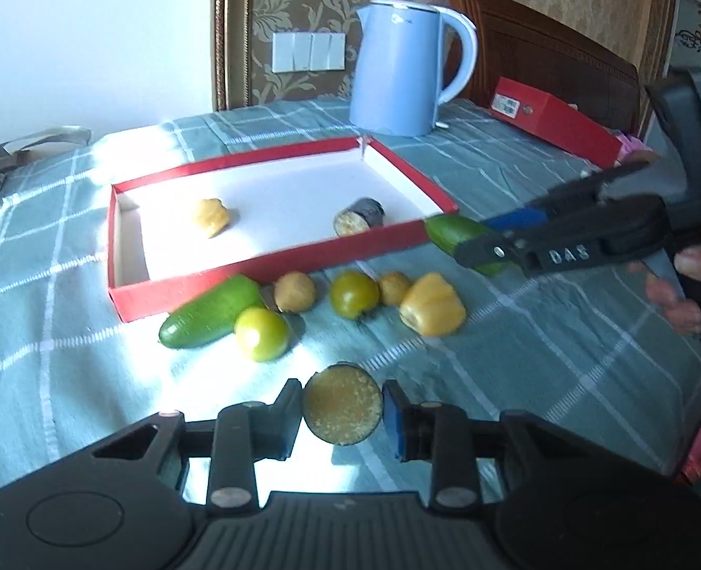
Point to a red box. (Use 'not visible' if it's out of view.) [553, 121]
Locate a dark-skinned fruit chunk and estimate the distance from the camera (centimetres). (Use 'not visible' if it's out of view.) [342, 405], 13.0cm
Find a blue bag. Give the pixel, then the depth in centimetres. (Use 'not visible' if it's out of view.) not visible
